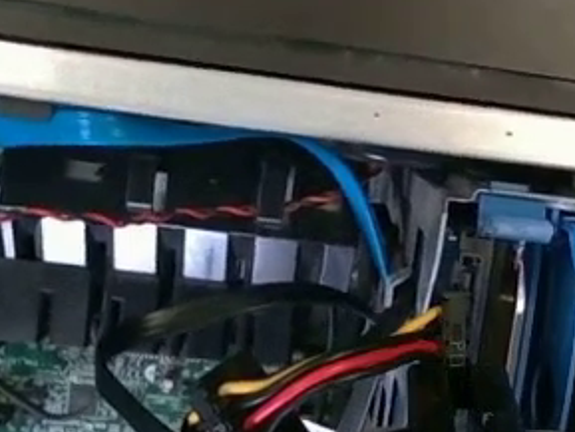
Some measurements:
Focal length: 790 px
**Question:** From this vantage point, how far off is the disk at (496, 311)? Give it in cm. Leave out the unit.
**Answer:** 18.5

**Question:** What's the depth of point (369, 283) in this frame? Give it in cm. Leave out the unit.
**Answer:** 23.8

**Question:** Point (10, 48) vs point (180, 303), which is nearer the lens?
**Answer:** point (10, 48)

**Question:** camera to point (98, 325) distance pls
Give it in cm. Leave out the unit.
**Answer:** 25.3

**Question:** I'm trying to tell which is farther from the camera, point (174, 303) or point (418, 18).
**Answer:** point (174, 303)

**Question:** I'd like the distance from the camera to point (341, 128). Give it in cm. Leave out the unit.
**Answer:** 16.1

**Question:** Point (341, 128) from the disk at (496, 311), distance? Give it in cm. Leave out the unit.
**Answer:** 6.2

